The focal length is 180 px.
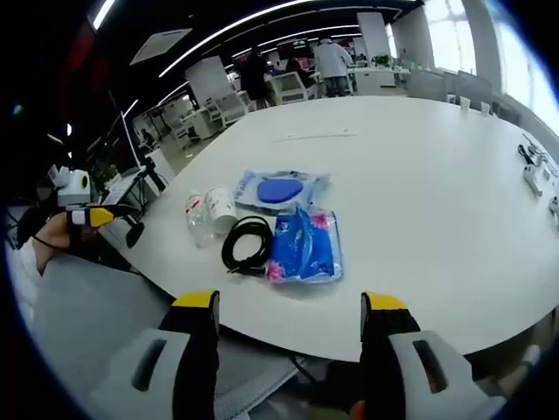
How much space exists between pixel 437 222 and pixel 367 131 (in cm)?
39.3

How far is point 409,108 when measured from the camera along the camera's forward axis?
608 millimetres

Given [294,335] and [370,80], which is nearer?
[294,335]

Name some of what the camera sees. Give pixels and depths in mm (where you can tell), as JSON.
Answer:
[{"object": "white cup", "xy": [217, 208], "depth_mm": 339}, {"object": "thin strip", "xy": [315, 136], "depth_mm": 576}, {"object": "blue packet", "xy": [302, 247], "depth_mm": 264}, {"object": "clear plastic bottle", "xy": [198, 215]}, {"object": "big white table", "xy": [419, 176], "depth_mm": 325}, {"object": "coiled black cable", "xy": [246, 247]}]

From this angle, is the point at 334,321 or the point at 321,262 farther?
the point at 321,262

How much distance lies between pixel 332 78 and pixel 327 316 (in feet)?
9.692

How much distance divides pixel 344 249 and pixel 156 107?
642.3 cm

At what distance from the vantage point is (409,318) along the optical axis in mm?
61

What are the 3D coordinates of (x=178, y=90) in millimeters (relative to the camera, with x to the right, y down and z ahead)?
(-3370, -3812, 4022)

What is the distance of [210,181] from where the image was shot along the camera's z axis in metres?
0.557

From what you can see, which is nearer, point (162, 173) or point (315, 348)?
point (315, 348)

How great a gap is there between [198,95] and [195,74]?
75.3 centimetres

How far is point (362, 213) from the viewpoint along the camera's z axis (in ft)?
1.006

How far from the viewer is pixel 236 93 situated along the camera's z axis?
229.6 centimetres

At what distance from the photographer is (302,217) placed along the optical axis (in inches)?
11.40

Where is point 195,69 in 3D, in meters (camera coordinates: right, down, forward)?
(-2.802, -4.379, 3.791)

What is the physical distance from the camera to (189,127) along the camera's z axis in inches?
149.87

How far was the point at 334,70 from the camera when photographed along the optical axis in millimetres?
2002
